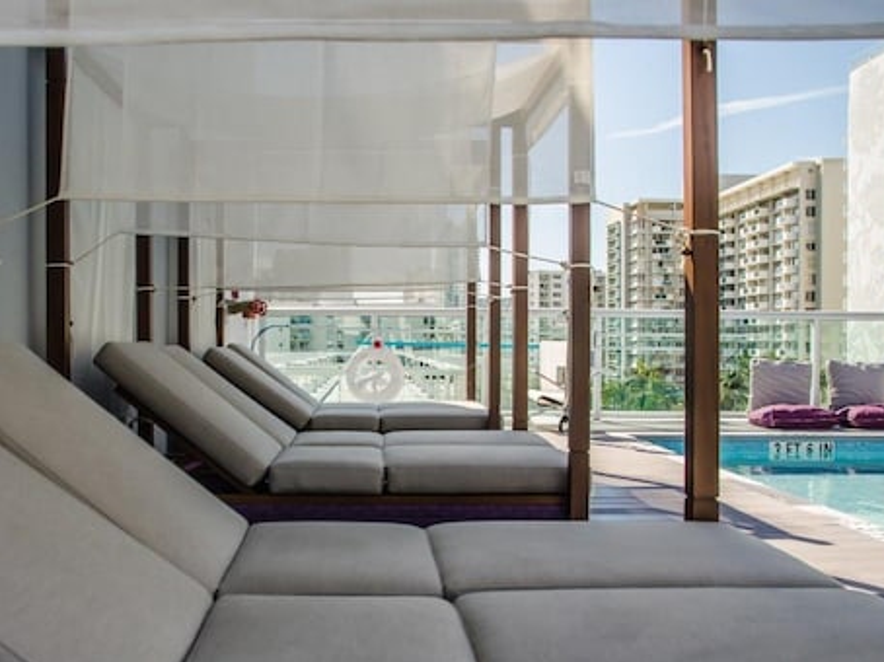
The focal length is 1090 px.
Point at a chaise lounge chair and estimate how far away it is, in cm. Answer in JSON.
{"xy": [337, 454], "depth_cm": 387.6}
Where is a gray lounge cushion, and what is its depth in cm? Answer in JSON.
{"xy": [610, 557], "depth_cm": 245.2}
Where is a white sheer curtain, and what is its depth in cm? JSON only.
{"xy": [281, 123], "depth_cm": 381.5}
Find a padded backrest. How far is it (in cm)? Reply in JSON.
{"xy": [78, 448], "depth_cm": 252.7}
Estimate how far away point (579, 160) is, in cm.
384.6
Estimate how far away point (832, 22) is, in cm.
212.6
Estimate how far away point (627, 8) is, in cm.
219.7
